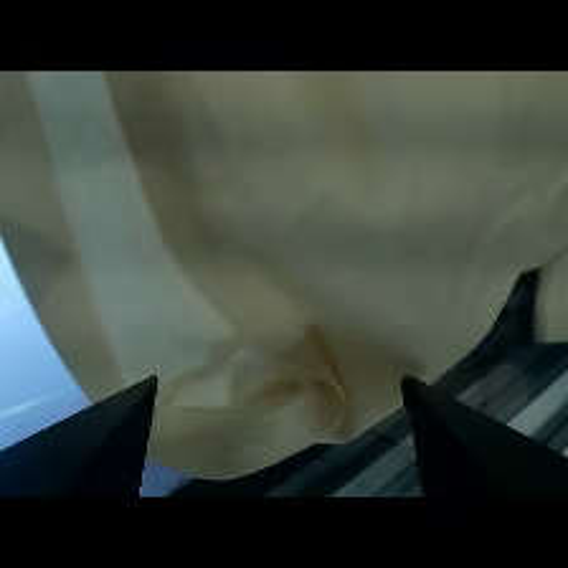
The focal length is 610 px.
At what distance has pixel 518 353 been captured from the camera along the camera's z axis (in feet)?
1.534

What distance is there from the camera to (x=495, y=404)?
465mm

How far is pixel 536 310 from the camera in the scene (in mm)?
466

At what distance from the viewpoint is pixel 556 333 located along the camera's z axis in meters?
0.497

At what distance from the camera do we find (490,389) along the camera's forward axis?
0.454 meters

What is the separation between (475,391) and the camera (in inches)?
17.32

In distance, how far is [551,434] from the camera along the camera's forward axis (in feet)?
1.805

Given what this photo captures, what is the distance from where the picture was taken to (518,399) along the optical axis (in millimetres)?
488

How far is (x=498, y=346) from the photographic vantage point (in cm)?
44.5
